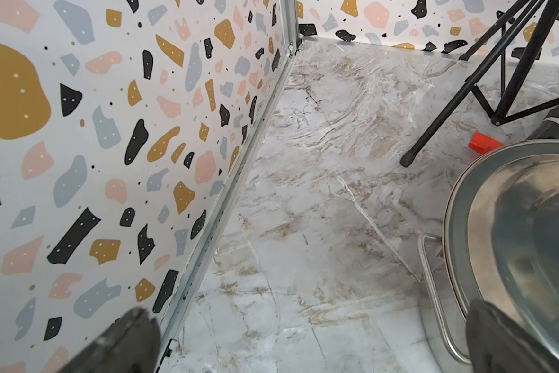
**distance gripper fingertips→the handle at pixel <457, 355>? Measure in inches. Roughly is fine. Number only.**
8

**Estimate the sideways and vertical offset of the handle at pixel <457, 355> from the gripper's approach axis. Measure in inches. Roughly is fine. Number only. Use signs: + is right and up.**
4, -6

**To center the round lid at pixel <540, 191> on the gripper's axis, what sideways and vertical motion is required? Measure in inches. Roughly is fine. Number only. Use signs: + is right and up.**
8, -3

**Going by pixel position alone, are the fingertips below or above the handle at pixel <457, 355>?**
above

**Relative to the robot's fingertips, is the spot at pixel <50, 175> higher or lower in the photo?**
higher

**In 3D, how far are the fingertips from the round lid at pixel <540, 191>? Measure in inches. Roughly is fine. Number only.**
11

